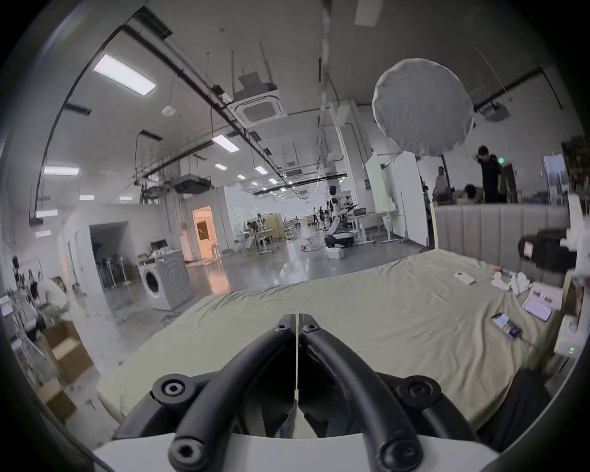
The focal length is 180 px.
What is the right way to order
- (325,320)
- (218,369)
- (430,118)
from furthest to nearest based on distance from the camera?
(430,118)
(325,320)
(218,369)

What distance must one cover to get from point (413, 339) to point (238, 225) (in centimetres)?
752.4

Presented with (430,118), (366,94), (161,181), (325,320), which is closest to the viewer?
(325,320)

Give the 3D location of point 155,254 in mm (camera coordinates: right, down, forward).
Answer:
(-2042, 270, 2080)

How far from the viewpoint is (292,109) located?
5631 mm

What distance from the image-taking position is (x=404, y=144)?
119.9 centimetres

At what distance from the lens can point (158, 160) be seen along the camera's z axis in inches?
226.47

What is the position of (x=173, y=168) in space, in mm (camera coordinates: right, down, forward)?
(-5231, -2943, 6172)

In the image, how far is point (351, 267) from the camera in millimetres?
2711

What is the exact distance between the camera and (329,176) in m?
7.31

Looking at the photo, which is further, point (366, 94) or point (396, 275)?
point (366, 94)

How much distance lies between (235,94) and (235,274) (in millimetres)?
3850

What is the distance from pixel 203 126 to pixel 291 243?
5.46m

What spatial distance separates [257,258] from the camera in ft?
17.15

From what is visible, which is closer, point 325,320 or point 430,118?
point 325,320

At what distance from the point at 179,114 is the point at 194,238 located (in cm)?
504.3

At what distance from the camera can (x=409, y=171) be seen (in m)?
2.67

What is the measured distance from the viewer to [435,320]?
1.566 ft

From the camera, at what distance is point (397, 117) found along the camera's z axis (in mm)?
1037

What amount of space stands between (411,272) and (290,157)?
26.657ft

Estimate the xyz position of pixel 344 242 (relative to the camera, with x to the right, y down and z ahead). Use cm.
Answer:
(118.1, 15.2, 414.0)

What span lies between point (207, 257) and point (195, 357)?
7267mm

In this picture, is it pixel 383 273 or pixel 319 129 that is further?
pixel 319 129
